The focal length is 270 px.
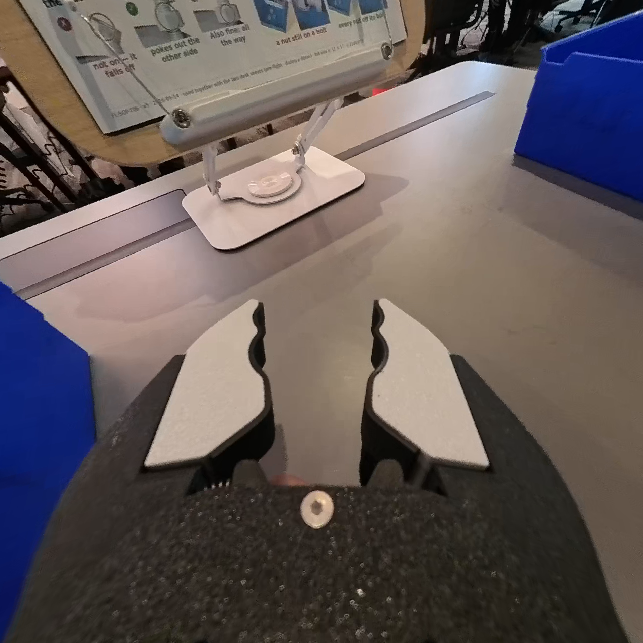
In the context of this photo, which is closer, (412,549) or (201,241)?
(412,549)

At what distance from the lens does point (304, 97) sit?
0.230 metres

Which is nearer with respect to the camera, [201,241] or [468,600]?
[468,600]

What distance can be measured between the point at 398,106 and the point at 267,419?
62.5 centimetres

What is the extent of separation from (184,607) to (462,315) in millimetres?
238

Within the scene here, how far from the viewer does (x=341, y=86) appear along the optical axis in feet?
0.793

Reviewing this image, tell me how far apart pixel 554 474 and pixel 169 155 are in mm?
279

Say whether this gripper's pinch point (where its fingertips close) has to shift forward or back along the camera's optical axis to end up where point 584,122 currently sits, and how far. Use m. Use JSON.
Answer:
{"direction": "forward", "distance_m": 0.138}

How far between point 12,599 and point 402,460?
163 millimetres

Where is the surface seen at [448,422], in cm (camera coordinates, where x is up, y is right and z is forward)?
(-2.6, 3.2, 6.9)

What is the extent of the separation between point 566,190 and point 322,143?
34.4cm

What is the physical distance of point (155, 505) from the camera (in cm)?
5.3

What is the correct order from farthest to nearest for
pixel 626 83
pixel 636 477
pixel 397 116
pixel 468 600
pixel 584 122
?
pixel 397 116, pixel 584 122, pixel 626 83, pixel 636 477, pixel 468 600

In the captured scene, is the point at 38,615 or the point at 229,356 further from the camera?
the point at 229,356

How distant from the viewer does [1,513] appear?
0.114 meters

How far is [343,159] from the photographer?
0.410 meters

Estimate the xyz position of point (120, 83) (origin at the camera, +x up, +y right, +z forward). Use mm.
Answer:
(165, -139, 186)

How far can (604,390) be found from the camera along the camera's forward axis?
18.0 centimetres

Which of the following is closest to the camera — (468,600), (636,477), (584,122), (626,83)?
(468,600)

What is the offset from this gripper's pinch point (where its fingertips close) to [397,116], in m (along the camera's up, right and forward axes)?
(0.353, 0.135, 0.333)

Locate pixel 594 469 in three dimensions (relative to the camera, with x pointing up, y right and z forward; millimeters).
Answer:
(-86, 159, 157)

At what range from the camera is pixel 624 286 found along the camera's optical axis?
22.4cm

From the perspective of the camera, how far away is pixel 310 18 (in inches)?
8.78

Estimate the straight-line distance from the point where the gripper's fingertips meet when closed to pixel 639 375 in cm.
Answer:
22.5

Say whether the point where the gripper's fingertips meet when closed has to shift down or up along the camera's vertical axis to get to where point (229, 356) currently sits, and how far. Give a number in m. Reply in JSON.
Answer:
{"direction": "down", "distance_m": 0.021}

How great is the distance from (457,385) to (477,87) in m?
0.683

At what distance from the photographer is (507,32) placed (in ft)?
8.826
